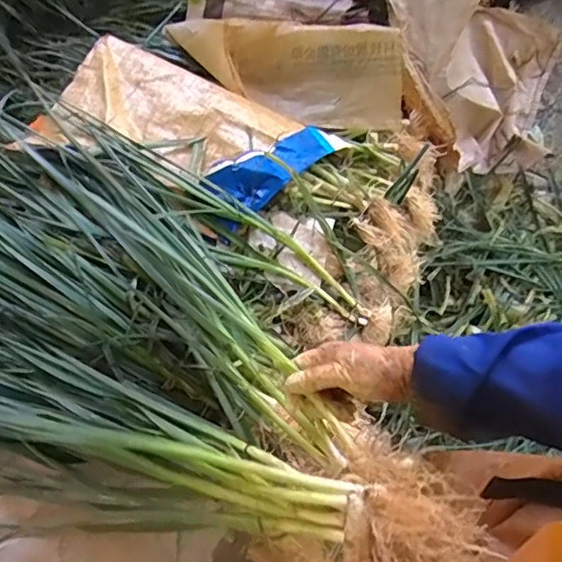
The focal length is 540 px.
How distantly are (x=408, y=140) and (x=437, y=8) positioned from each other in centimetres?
33.4

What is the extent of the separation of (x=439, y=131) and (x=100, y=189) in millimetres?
681

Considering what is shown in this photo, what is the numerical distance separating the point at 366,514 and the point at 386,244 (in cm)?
52.5

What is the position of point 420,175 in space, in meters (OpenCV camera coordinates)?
(0.275, -0.208, 1.055)

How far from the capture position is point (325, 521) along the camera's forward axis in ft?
1.54

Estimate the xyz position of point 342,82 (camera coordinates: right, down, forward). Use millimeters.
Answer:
(119, -385, 1040)

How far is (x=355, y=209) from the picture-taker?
88.1 centimetres

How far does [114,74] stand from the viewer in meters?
0.93

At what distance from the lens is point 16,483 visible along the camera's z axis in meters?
0.70

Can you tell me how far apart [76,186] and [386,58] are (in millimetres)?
601

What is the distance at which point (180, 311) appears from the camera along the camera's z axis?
0.73m

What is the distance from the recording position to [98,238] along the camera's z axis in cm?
77.5

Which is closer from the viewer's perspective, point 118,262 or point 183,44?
point 118,262

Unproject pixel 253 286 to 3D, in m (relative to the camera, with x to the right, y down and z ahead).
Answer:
(-0.040, 0.008, 0.792)

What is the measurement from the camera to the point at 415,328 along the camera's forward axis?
3.463ft

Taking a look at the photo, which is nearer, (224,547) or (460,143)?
(224,547)

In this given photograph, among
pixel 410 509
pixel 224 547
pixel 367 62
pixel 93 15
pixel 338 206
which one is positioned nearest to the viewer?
pixel 410 509

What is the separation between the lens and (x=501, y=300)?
1279 millimetres

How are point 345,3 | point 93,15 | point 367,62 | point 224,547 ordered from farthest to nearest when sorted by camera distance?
point 93,15, point 345,3, point 367,62, point 224,547

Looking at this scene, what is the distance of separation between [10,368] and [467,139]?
1183mm

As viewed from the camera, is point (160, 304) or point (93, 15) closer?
point (160, 304)

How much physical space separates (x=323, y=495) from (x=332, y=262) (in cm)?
40.1

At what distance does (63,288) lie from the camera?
740 mm
